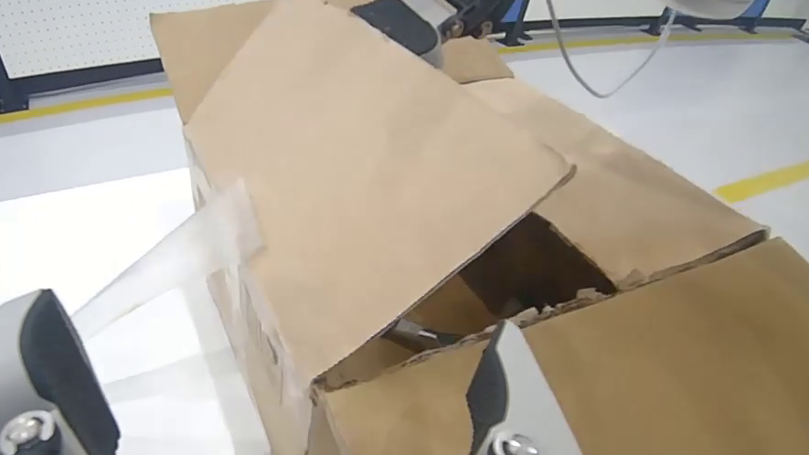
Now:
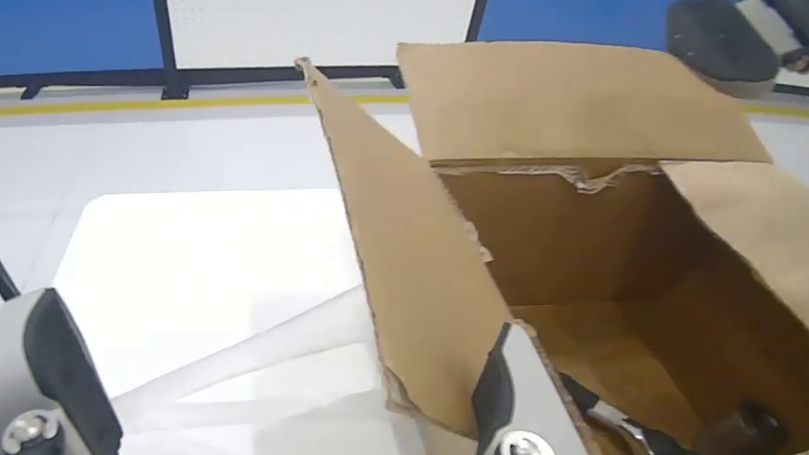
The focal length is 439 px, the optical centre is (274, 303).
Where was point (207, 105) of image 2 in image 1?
[49, 113]
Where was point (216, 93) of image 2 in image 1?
[56, 99]
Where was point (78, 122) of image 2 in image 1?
out of view
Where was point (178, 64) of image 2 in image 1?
[10, 73]
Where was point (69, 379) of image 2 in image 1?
on the gripper
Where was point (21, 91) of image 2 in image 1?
out of view
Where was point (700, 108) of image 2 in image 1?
hidden
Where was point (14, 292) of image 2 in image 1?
out of view
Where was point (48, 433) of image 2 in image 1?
on the gripper
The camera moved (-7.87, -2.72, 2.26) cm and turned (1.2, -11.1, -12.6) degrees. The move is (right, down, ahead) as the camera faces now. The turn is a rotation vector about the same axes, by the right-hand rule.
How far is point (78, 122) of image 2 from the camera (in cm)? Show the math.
In image 1: out of view, so can't triangulate
Depth by eye ≈ 205.3 cm
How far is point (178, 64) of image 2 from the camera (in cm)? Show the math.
In image 1: (10, 73)
Lens distortion: too large to triangulate
Depth by eye ≈ 217.5 cm
